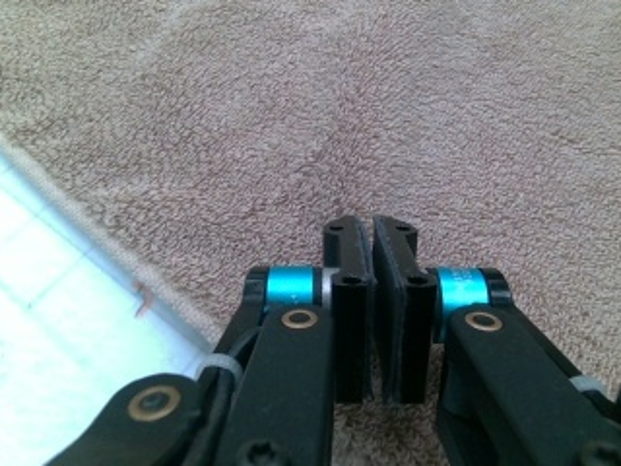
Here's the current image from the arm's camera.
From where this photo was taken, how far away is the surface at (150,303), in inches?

4.5 inches

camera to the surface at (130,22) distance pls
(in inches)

6.9 inches

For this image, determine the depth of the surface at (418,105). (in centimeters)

15.8 centimeters

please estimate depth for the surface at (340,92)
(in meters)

0.157 meters

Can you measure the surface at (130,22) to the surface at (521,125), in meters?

0.163 meters

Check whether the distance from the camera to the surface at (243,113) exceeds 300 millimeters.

no

